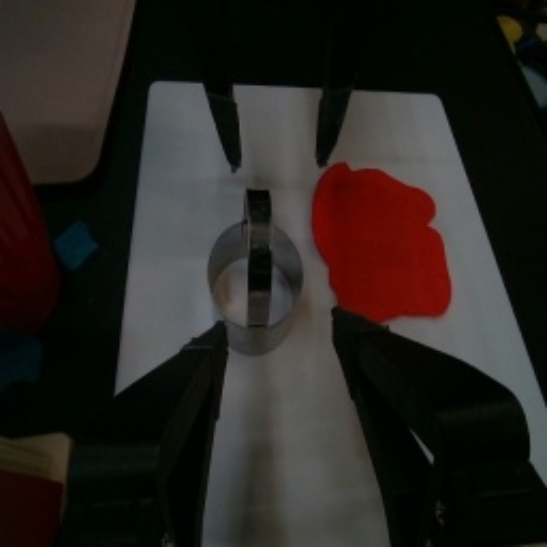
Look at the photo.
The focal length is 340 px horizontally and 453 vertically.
The surface at (291,129) or the surface at (101,400): which one is farther away from the camera?
(1) the surface at (101,400)
(2) the surface at (291,129)
-> (2)
The surface at (37,221) or the surface at (541,225): which one is farther away from the camera?
(1) the surface at (37,221)
(2) the surface at (541,225)
-> (2)
The surface at (189,169) or the surface at (285,362): which one is farther away from the camera?
(1) the surface at (285,362)
(2) the surface at (189,169)
-> (2)
In this picture, how far from the camera is the surface at (45,199)?
(1) 23 centimetres
(2) 46 centimetres
-> (1)
What distance separates the surface at (285,362) from the surface at (45,199)?
(1) 34 centimetres
(2) 19 centimetres
(3) 10 centimetres
-> (2)
